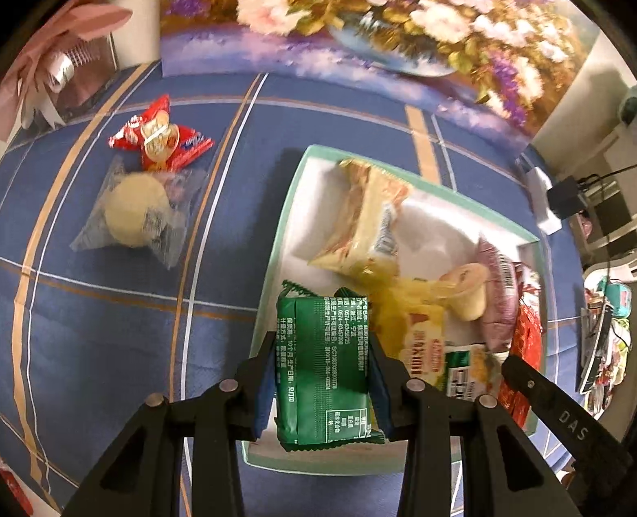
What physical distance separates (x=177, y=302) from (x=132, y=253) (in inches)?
2.43

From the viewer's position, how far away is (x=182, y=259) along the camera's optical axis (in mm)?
169

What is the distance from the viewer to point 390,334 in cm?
13.5

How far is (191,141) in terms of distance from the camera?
185 millimetres

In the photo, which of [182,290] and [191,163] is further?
[191,163]

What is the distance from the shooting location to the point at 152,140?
152 millimetres

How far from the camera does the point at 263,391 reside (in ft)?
0.249

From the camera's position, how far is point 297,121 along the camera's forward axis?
0.770ft

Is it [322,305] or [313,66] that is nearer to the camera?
[322,305]

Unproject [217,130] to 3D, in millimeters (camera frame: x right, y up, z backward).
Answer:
(-101, 131, -214)

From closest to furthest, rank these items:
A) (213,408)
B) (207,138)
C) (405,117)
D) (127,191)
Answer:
(213,408) < (127,191) < (207,138) < (405,117)

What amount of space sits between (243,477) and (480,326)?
227mm

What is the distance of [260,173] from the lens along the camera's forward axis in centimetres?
20.5

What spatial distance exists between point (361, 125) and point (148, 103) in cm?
26.9

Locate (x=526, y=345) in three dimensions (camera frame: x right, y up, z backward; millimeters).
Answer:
(165, -65, -137)

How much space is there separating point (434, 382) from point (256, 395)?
4.25 inches

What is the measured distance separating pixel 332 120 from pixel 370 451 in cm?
31.2

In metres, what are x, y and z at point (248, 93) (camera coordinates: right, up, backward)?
(-0.082, 0.196, -0.241)

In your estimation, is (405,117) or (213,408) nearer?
(213,408)

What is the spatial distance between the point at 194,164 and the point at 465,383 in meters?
0.290

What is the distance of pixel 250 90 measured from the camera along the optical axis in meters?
0.244

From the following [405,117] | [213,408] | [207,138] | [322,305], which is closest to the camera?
[213,408]

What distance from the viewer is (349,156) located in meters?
0.192
